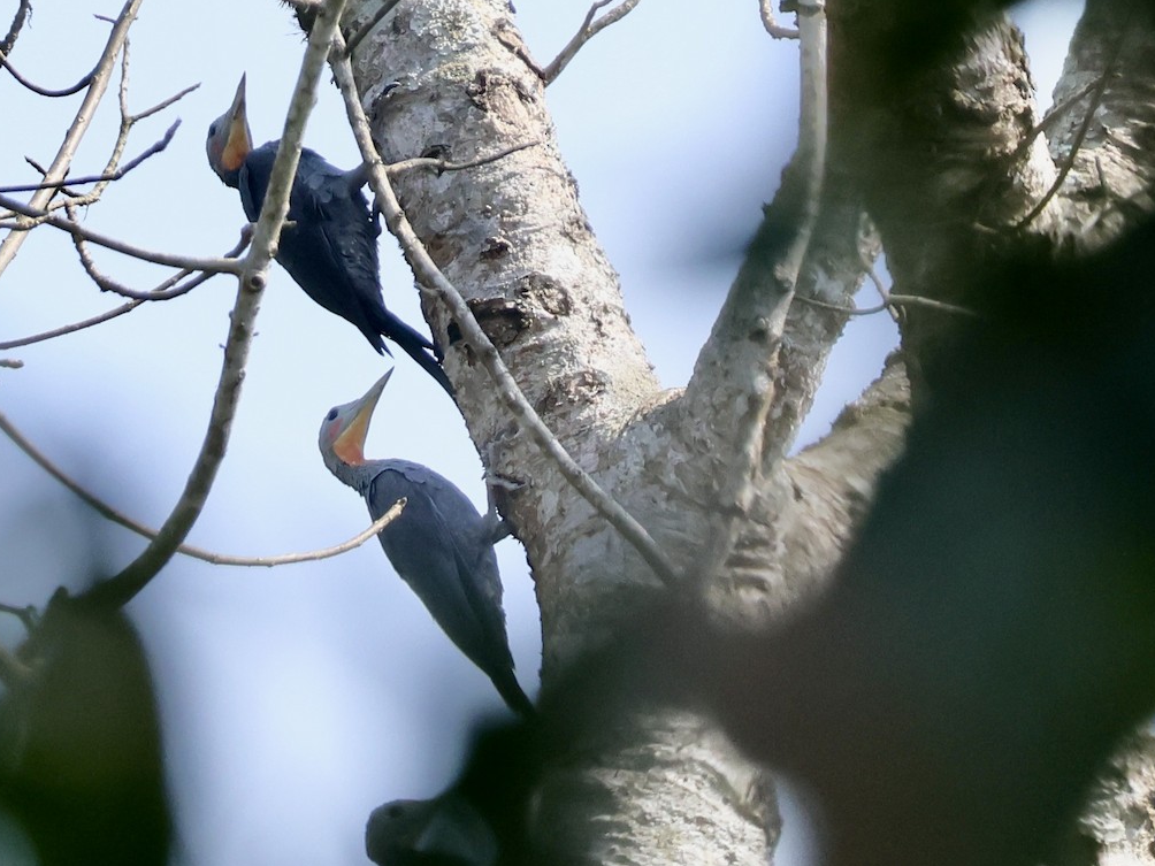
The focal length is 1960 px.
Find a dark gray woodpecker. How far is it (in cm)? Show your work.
Pixel: (430, 542)
Endpoints: (342, 407), (533, 711)
Apparent size = √((533 − 342)² + (711 − 407)²) = 359 px
Physical size ≈ 46.0 cm
Depth = focal length × physical size ÷ apparent size = 1960 × 46.0 ÷ 359 = 251.1 cm
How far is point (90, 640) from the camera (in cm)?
108.7
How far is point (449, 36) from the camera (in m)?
1.912
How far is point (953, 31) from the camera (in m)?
1.106
